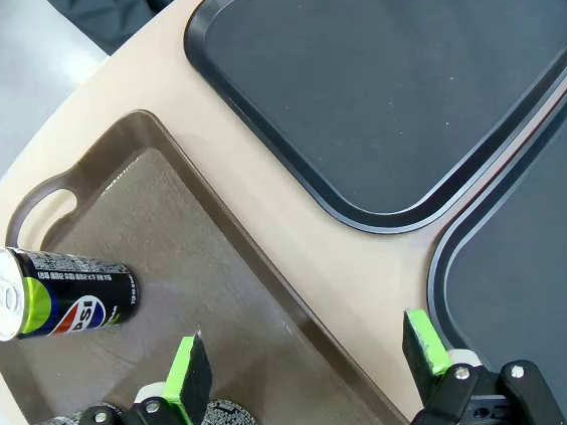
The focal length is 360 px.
**Question:** Need depth of the brown tray seen at (211, 260) from the camera. (Unit: cm)
**Answer:** 25.2 centimetres

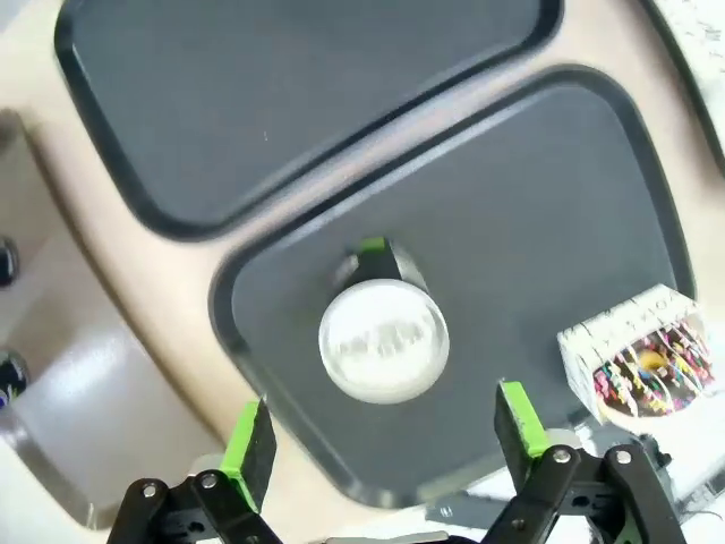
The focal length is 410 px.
**Question:** Need depth of the sleeved donut seen at (641, 356) from the camera. (Unit: cm)
**Answer:** 23.1 centimetres

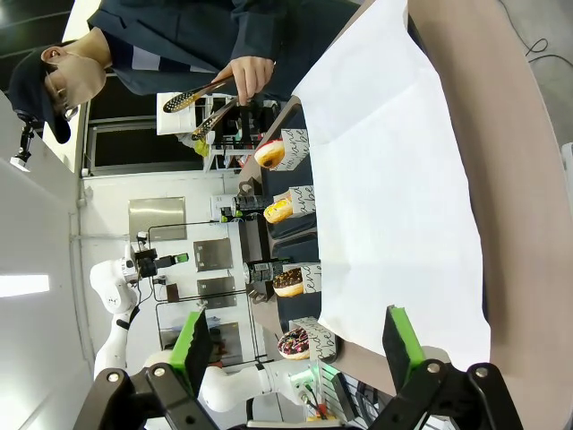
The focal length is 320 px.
**Question:** Need depth of pixel (177, 192) from the camera. (Unit: cm)
**Answer:** 406.1 centimetres

